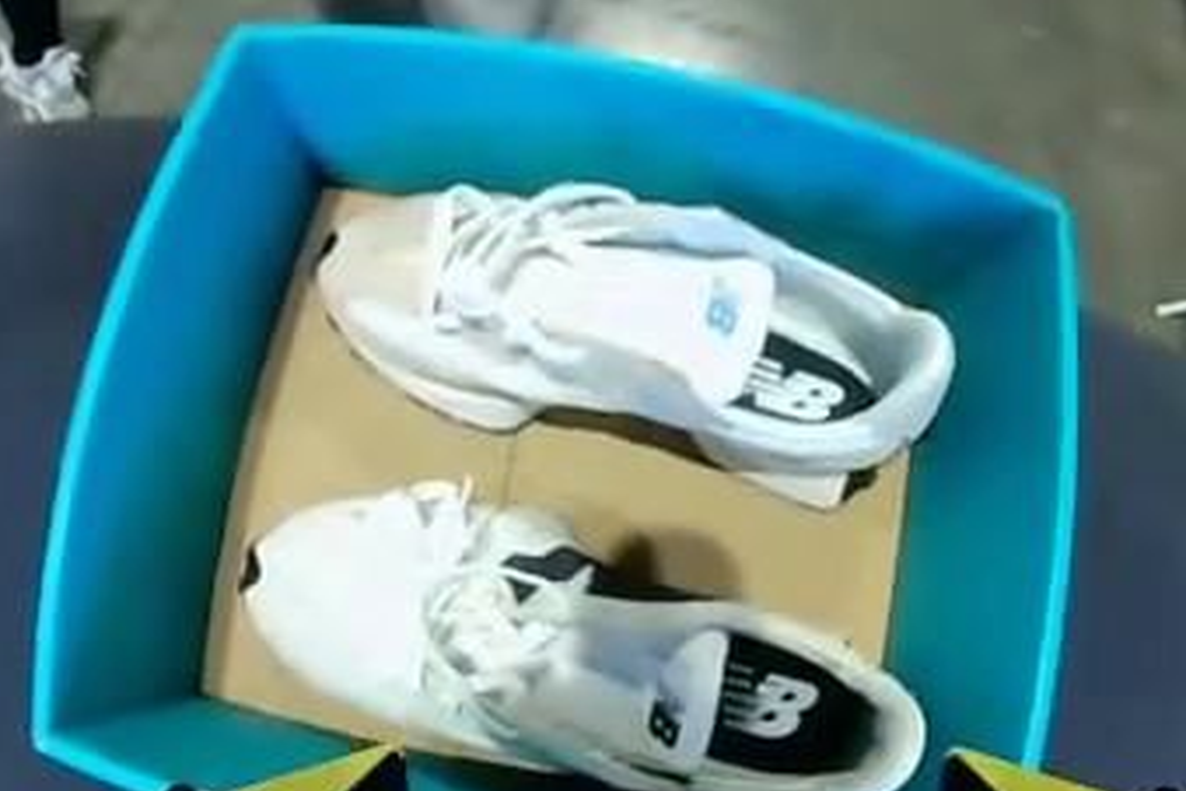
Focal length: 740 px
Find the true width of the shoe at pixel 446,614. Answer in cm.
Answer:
7.5 centimeters
